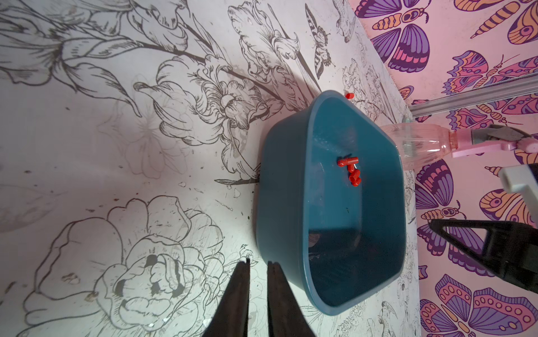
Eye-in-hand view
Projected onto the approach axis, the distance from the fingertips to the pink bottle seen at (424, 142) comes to 231 millimetres.
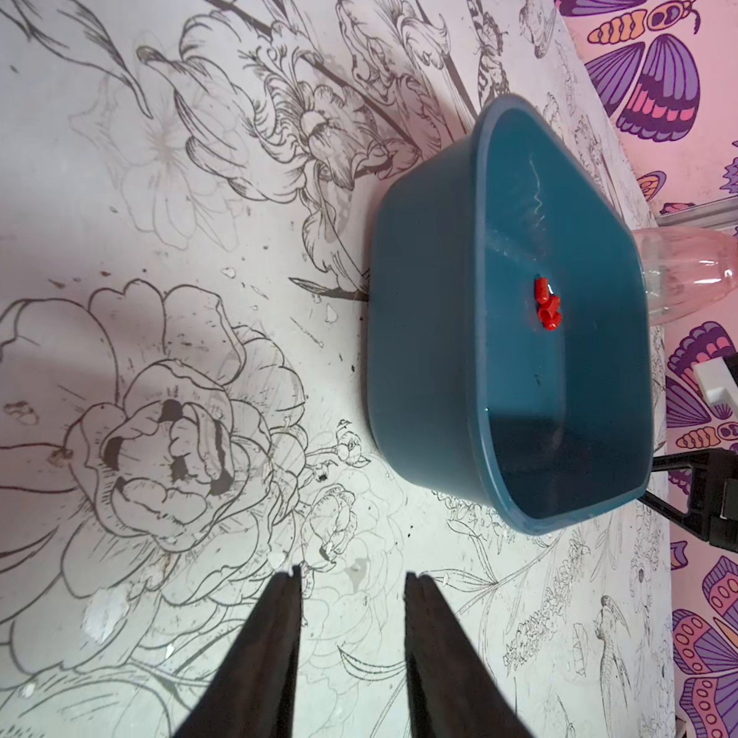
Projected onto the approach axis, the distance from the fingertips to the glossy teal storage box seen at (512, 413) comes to 162 millimetres.
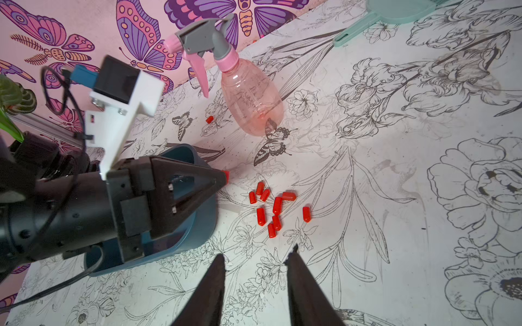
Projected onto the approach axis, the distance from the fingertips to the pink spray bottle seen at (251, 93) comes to 214 millimetres.
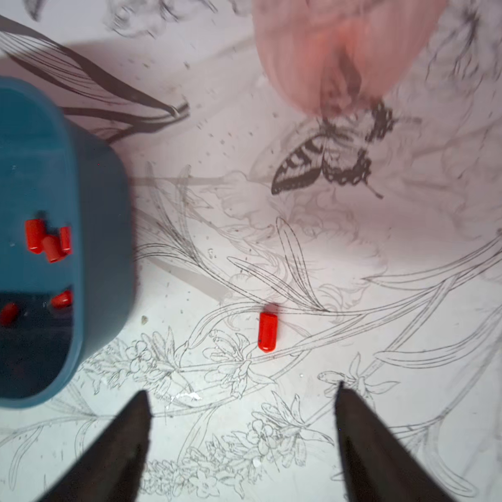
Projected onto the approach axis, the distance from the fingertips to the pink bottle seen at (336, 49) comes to 141 millimetres.
